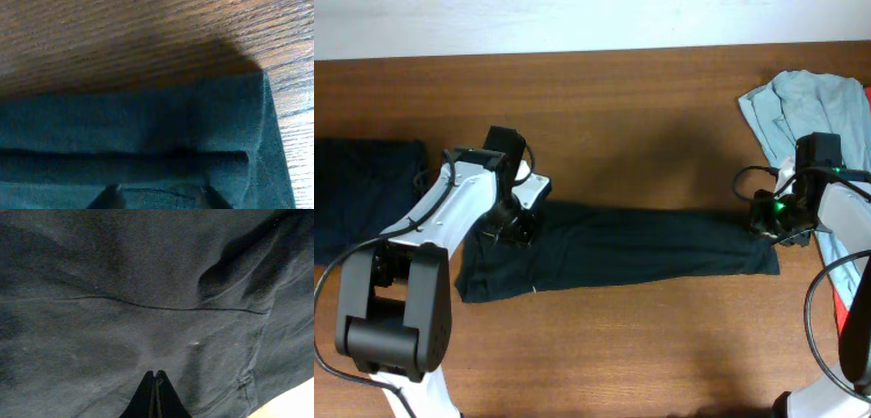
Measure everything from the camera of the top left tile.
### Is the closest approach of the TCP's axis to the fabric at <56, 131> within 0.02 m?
no

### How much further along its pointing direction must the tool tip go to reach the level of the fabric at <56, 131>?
Roughly 2.9 cm ahead of the tips.

